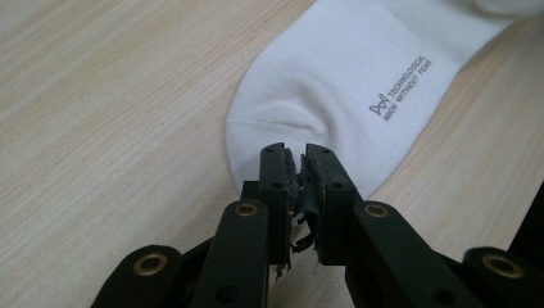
Can you tell how far the white sock near column 359, row 82 is from the camera? Answer in a sentence.

The depth at the white sock near column 359, row 82 is 134 mm.

Need depth of the surface at column 453, row 77 from the camera. Answer in a sentence.

The depth at the surface at column 453, row 77 is 141 mm.

Under 300 mm from the camera, the surface at column 403, row 17?

Yes

For this image, determine the depth of the surface at column 447, row 193. Answer in a sentence.

Relative to the camera, the surface at column 447, row 193 sits at a depth of 120 mm.

